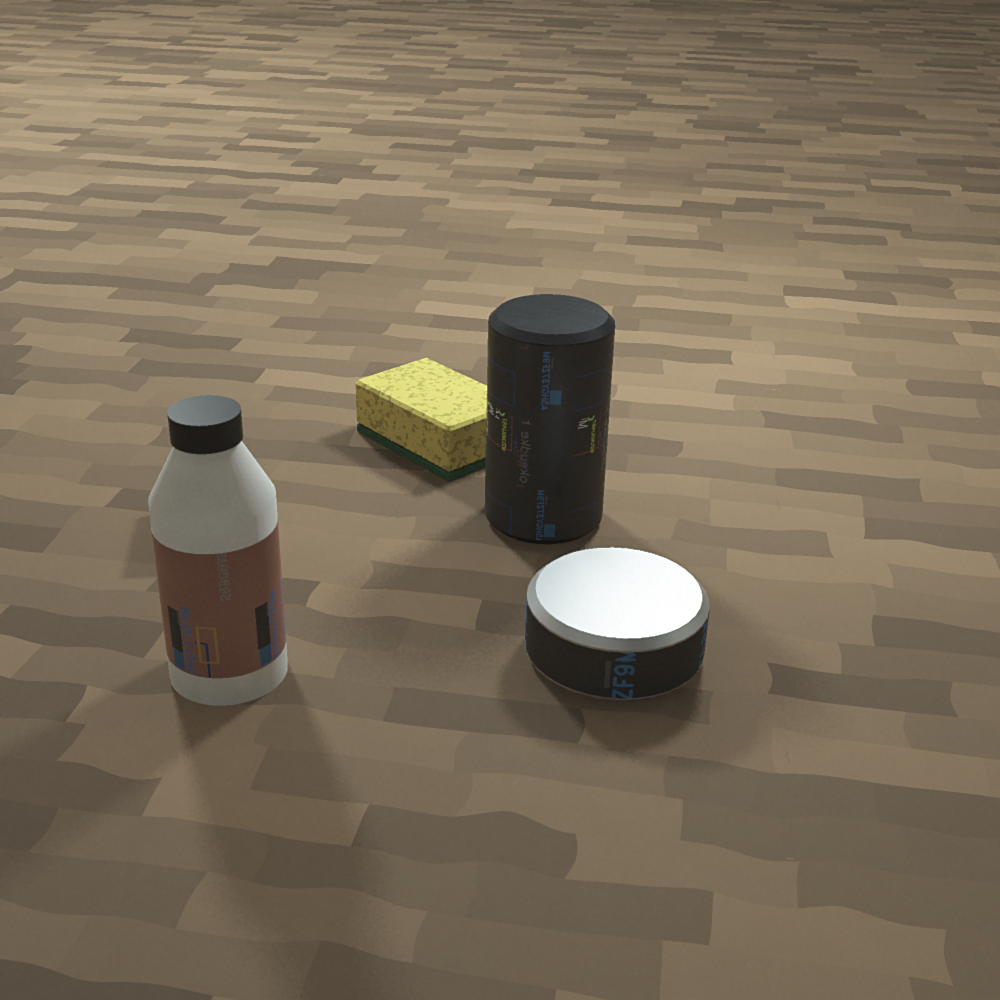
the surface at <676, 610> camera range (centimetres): 59.7
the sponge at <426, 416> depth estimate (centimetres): 77.1
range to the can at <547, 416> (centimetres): 67.3
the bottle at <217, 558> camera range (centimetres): 54.9
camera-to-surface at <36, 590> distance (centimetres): 66.3
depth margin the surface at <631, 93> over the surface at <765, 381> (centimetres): 82.8
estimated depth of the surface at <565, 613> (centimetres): 59.3
